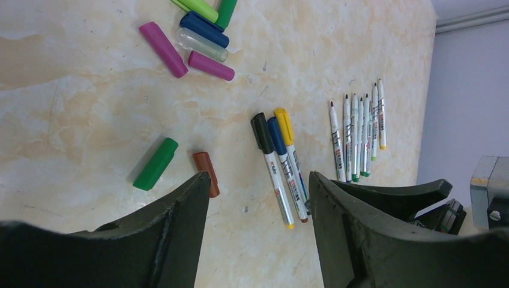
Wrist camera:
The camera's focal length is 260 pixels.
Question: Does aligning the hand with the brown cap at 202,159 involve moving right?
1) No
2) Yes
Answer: 1

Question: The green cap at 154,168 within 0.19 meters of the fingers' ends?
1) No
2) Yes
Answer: 2

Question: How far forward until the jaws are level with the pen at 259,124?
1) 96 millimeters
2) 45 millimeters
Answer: 1

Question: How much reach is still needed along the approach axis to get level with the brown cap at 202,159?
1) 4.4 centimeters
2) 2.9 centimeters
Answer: 1

